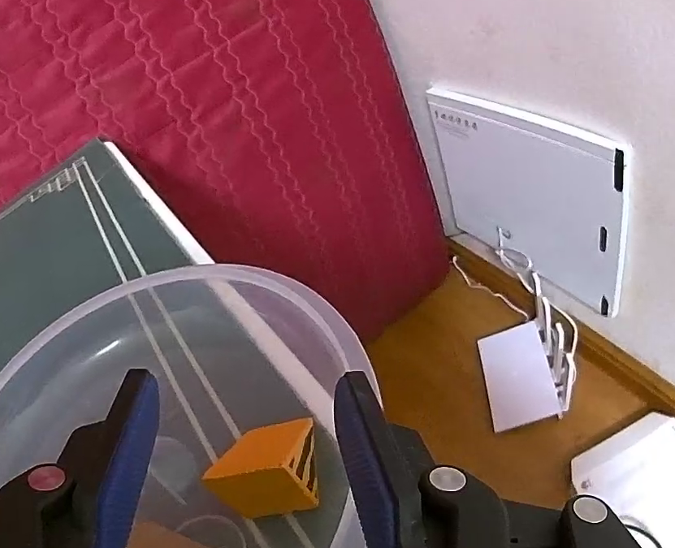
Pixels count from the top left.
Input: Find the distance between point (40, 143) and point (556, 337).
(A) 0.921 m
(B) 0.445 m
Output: A
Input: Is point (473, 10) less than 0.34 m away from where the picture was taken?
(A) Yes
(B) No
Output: B
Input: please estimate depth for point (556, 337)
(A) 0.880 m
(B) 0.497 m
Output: A
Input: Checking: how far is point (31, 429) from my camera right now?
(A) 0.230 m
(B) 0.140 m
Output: A
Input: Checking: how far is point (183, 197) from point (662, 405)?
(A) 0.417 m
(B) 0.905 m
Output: B
